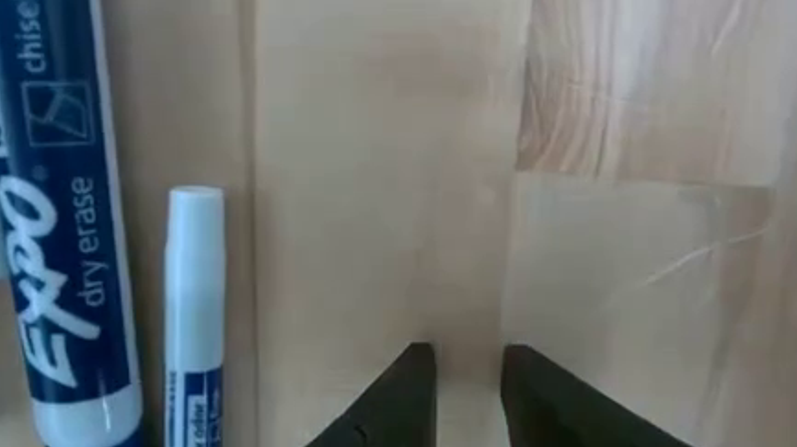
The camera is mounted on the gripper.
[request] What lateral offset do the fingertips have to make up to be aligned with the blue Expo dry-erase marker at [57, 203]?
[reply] Maybe 6.2 centimeters to the left.
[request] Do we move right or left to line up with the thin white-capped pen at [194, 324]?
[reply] Looks like left.
